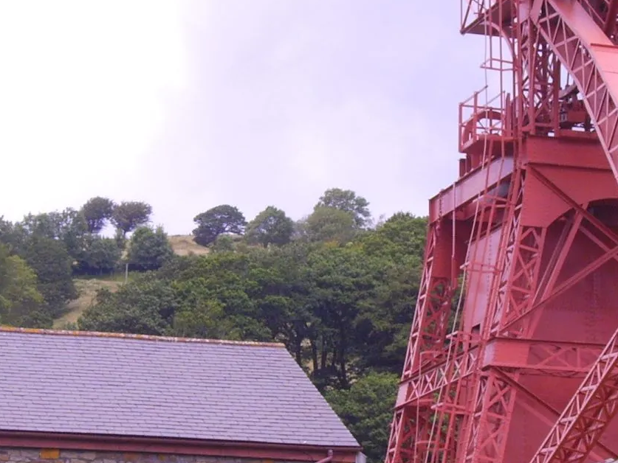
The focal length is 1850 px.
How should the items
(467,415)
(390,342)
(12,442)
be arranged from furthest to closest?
(390,342) → (467,415) → (12,442)

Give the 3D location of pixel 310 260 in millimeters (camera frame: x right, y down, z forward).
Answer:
(57, 1113, 70496)

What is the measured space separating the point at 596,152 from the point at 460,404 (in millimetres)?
4761

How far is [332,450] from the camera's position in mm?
23238

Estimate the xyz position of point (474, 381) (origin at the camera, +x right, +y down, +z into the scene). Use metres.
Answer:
(2.71, 2.46, 30.29)

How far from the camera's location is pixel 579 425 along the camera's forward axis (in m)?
25.6

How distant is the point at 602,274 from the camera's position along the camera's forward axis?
3114 centimetres

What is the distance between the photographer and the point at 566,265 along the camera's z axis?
31.1m

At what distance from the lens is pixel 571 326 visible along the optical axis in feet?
101

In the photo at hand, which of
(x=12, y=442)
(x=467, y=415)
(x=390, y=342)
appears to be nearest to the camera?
(x=12, y=442)

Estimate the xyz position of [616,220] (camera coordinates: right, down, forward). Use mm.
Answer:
(5201, -181, 31312)

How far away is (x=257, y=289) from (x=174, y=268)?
27.4ft

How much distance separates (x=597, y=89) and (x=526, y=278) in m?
4.27

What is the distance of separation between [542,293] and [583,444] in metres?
4.80

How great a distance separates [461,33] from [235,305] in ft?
112

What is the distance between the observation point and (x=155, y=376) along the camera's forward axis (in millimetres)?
24617

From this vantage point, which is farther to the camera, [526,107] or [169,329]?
[169,329]

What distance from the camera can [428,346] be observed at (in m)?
35.4

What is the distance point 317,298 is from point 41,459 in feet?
148

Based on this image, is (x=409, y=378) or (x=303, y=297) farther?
(x=303, y=297)

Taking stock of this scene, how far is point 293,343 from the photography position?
222ft

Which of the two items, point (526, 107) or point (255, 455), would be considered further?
point (526, 107)

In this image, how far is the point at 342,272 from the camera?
68.4 meters
